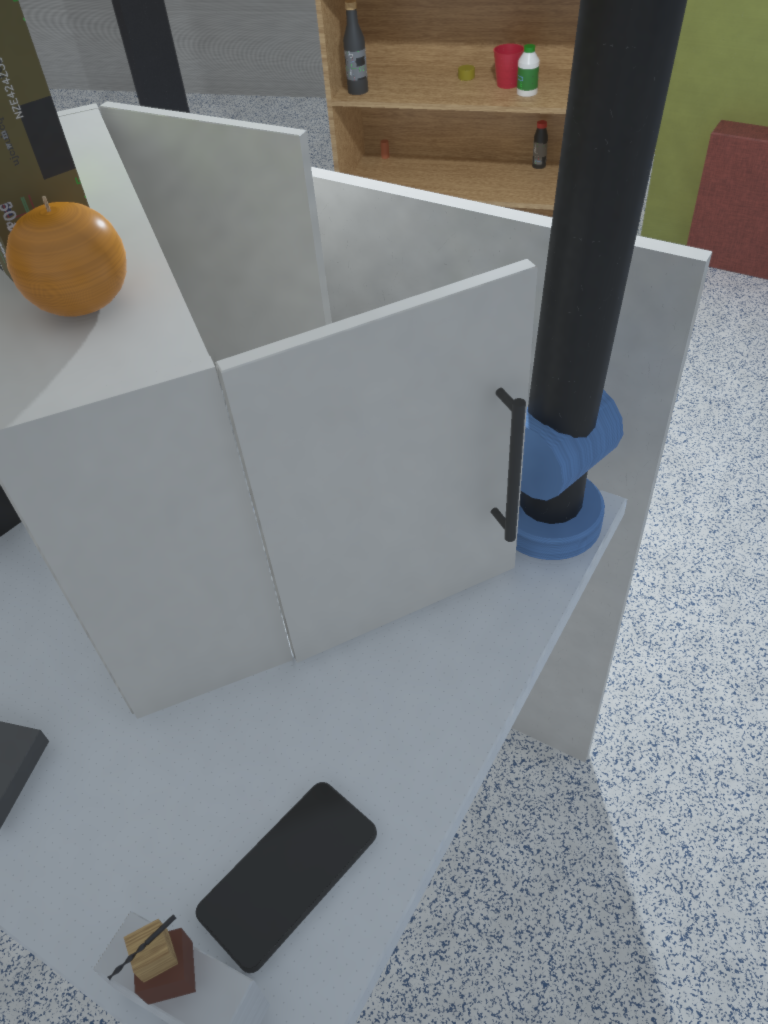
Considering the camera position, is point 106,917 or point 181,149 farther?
point 181,149

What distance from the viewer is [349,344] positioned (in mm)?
597

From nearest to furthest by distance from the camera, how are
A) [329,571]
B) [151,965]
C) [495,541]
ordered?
[151,965], [329,571], [495,541]

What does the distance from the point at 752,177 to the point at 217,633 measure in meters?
2.342

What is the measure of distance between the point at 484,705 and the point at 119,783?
0.342 meters

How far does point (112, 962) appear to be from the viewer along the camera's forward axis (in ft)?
1.937

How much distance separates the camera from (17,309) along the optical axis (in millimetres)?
635

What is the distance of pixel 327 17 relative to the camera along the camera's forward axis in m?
2.262

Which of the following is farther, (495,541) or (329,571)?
(495,541)

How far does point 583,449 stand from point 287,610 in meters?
0.320

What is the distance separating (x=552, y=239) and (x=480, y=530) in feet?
0.929

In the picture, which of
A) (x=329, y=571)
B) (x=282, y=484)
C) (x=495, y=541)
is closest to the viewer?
(x=282, y=484)

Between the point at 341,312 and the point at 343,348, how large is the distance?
1.753 ft

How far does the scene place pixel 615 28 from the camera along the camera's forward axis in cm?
52.9

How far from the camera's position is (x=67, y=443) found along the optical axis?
0.564m

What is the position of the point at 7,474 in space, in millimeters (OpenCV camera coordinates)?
(-254, -25, 562)

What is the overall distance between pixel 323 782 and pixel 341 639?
149 mm

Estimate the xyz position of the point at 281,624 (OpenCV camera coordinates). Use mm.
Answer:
(-97, 106, 788)

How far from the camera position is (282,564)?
72.2cm

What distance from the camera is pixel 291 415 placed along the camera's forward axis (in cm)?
61.7

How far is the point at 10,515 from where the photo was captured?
0.974m

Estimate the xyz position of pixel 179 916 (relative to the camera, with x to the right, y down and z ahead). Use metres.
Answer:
(-0.166, 0.327, 0.675)

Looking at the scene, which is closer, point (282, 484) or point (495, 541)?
point (282, 484)
